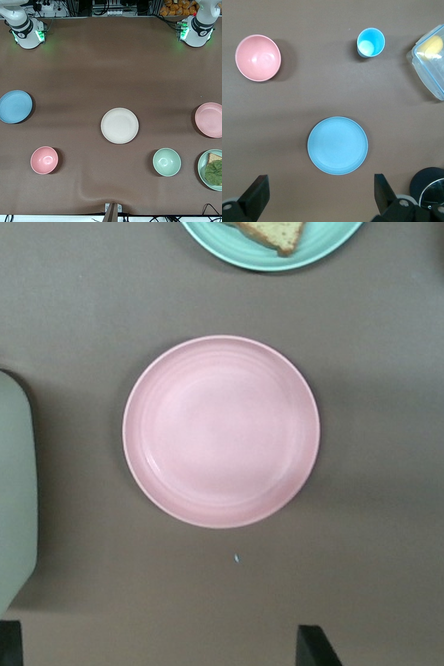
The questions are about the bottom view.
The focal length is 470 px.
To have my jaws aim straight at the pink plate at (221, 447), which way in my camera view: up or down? up
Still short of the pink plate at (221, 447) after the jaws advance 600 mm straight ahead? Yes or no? no
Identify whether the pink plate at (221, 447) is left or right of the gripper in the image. right
